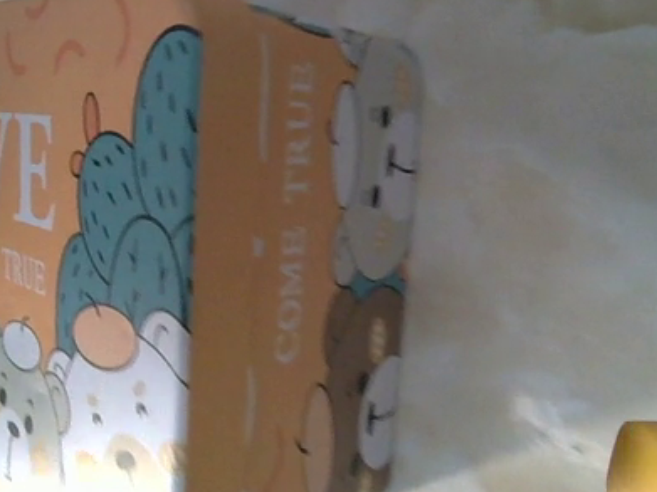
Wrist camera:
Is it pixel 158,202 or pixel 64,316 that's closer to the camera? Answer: pixel 158,202
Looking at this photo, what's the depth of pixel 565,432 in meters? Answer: 0.148
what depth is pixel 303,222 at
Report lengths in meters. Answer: 0.128
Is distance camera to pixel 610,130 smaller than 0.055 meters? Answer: no
